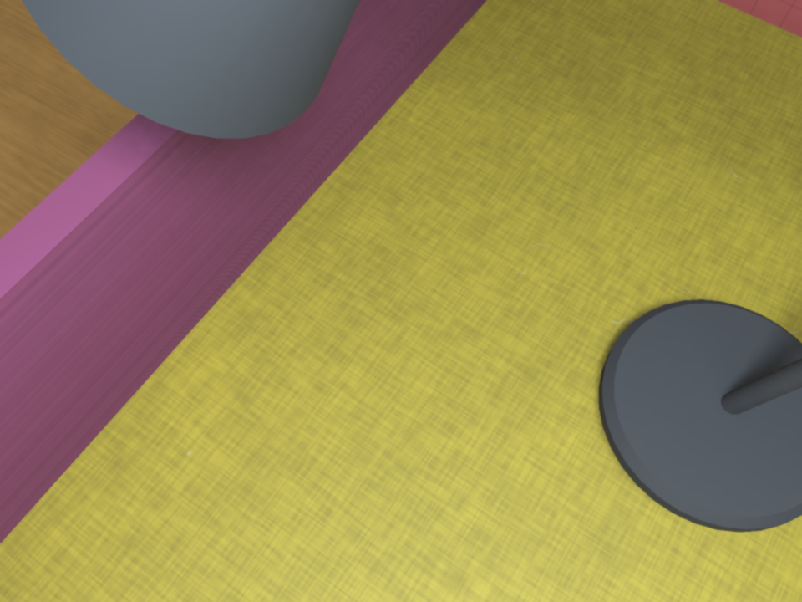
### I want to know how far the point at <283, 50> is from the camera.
From where the picture was taken, the point at <283, 50> is about 19.1 centimeters away.

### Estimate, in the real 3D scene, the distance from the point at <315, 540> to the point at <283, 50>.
The point at <315, 540> and the point at <283, 50> are 26.1 centimeters apart.

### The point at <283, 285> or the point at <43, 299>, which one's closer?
When the point at <43, 299> and the point at <283, 285> are compared by distance to the camera, the closer is the point at <43, 299>.

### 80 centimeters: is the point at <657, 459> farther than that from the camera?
No.

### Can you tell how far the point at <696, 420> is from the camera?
The point at <696, 420> lies at roughly 39.1 centimeters from the camera.

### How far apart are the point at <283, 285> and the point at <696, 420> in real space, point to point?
The estimated distance from the point at <696, 420> to the point at <283, 285> is 24.0 centimeters.

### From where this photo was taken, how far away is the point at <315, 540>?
The point at <315, 540> has a depth from the camera of 37.7 centimeters.

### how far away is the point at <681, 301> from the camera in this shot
From the lens, the point at <681, 301> is about 42.9 centimeters away.

